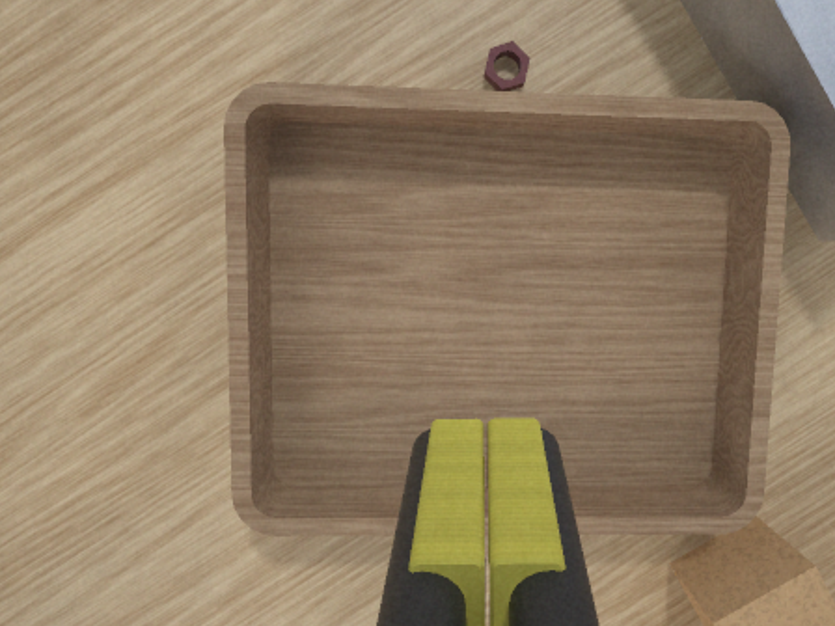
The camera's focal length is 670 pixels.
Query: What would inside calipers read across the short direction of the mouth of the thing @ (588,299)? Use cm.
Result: 14.6 cm
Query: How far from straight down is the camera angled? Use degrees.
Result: 6°
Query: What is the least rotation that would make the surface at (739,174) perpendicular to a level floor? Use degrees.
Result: 2°
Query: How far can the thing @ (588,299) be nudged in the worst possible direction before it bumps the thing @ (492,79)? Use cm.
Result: 0.8 cm
